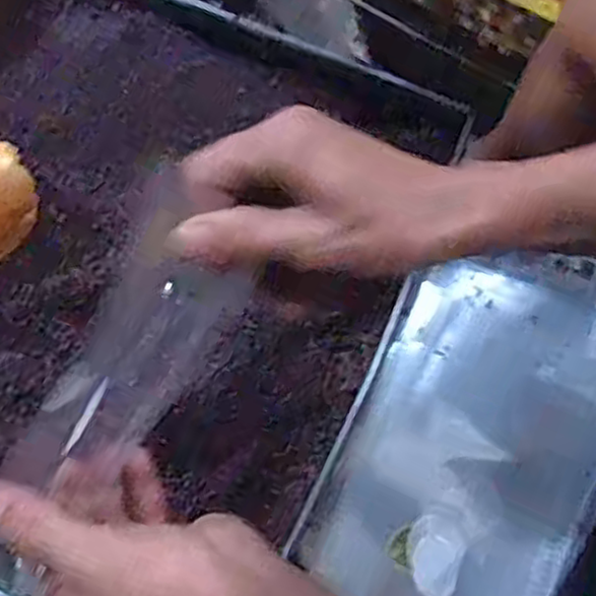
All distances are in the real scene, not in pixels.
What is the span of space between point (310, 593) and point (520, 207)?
0.192 m

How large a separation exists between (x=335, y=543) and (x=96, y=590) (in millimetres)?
209

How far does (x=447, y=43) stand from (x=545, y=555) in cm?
48.9

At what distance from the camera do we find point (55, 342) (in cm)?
54.5

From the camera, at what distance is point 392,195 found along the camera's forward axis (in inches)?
11.75

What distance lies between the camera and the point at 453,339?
0.511m

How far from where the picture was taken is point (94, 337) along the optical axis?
1.789ft

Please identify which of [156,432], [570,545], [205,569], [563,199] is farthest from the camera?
[156,432]

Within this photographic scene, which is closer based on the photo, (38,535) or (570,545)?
(38,535)

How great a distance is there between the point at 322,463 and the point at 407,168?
281 millimetres

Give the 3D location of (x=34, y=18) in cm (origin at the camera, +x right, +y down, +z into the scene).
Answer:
(-21.2, -22.7, 61.4)

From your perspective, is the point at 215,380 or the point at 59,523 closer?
the point at 59,523

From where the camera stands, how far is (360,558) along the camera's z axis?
1.637 feet

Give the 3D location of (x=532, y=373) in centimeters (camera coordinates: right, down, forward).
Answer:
(16.3, 5.2, 50.0)

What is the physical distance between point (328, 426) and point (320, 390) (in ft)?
0.086

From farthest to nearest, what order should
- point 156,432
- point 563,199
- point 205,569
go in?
point 156,432 → point 205,569 → point 563,199

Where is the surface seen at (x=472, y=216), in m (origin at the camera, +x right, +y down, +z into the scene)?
(0.072, -0.034, 0.297)

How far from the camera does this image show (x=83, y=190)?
1.892 ft

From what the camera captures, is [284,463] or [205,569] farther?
[284,463]

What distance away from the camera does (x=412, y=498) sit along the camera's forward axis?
0.507 metres

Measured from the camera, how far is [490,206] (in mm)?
296

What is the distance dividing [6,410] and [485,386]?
0.331 metres

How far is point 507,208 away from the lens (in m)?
0.295
